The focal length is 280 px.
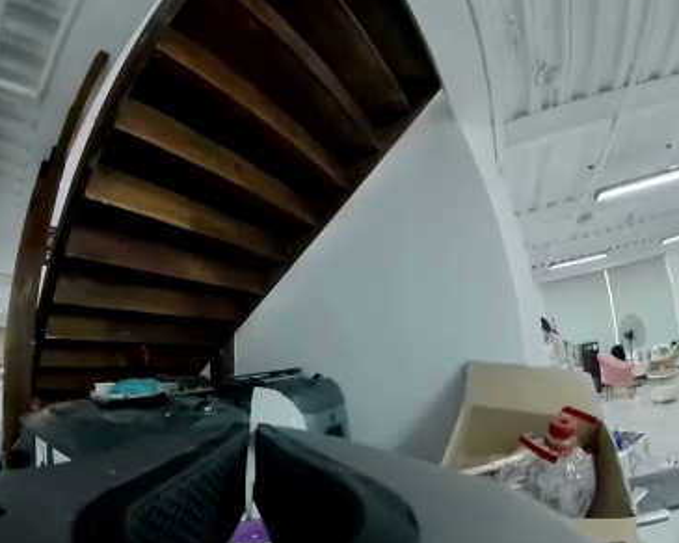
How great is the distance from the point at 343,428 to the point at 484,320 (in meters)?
0.793

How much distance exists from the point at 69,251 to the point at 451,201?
1726 millimetres

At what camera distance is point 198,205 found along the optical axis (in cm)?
112.0

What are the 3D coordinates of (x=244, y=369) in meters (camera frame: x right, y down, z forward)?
(-0.612, 0.659, 1.725)

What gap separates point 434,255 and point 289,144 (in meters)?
0.851

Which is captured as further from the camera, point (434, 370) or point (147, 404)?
point (434, 370)

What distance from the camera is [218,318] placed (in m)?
1.608

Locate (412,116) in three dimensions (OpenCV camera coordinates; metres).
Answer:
(0.421, -0.828, 1.466)

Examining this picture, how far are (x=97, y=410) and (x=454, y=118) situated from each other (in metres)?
1.981

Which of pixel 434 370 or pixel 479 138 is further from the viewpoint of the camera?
pixel 479 138

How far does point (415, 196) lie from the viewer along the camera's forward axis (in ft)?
4.870

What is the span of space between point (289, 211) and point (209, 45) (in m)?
0.817

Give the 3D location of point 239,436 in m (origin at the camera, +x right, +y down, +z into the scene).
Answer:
(-0.034, 0.062, 0.089)

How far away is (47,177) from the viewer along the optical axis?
861 millimetres

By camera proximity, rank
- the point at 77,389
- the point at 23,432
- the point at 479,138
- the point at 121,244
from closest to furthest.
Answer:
1. the point at 23,432
2. the point at 121,244
3. the point at 77,389
4. the point at 479,138

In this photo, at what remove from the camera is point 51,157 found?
3.246 feet

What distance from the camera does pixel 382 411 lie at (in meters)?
1.350

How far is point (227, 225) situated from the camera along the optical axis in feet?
4.154

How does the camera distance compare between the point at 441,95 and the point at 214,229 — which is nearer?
the point at 214,229

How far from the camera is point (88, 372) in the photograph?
1.201 metres

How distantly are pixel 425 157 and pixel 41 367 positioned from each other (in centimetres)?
238.8

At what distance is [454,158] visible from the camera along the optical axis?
57.25 inches

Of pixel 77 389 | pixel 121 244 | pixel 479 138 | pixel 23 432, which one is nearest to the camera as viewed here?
pixel 23 432
